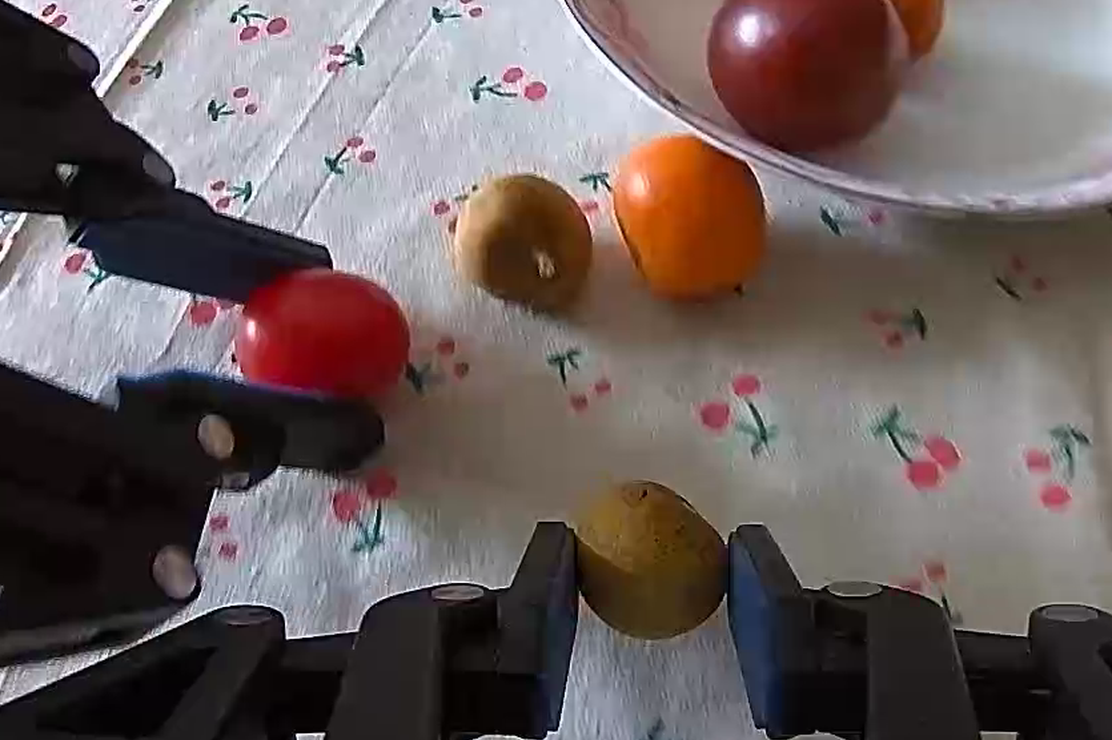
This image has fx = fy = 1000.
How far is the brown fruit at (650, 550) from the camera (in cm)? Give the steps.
Physical span ≈ 2.5 cm
Edges: (640, 481), (663, 640)
Span in pixels = √((663 − 640)² + (640 − 481)²) = 161 px
Depth = focal length × physical span ÷ span in pixels = 1000 × 2.5 ÷ 161 = 15.5 cm
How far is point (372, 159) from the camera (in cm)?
23.1
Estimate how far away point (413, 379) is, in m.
0.202
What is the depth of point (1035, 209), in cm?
18.0
